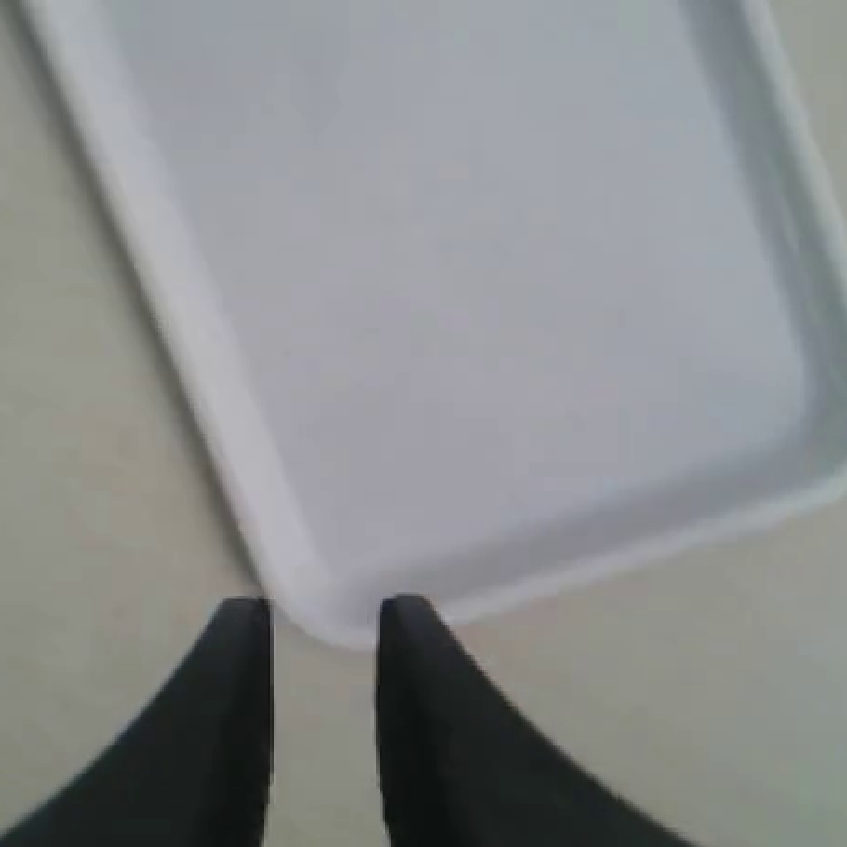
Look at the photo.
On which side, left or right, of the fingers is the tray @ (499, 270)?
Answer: right
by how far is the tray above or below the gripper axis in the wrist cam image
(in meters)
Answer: up: 0.015 m
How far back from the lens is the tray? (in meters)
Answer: 0.285 m
